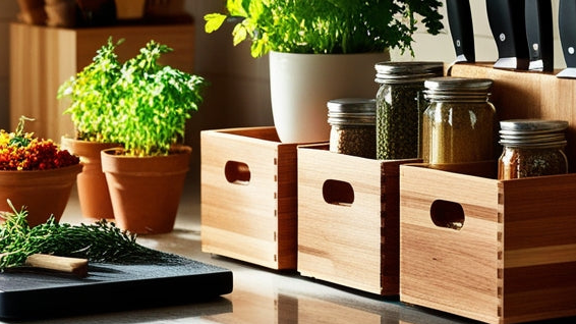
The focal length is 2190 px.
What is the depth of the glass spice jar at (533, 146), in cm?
191.5
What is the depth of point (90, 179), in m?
2.395
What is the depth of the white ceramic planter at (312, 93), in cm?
214.5
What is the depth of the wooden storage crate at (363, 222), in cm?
201.9
